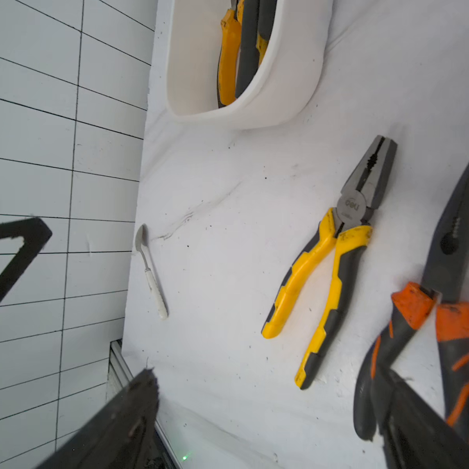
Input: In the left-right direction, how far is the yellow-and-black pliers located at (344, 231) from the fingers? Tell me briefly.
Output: Close to 5.1cm to the right.
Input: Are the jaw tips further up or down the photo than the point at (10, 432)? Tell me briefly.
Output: The jaw tips are further up in the photo.
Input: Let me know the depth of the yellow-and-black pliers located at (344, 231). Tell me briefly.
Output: Roughly 17.8cm.
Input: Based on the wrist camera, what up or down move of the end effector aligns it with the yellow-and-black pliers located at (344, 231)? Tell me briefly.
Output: Should be 1.0cm up.
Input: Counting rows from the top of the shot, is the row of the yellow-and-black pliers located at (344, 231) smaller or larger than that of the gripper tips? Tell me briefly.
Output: The row number is smaller for the yellow-and-black pliers located at (344, 231).
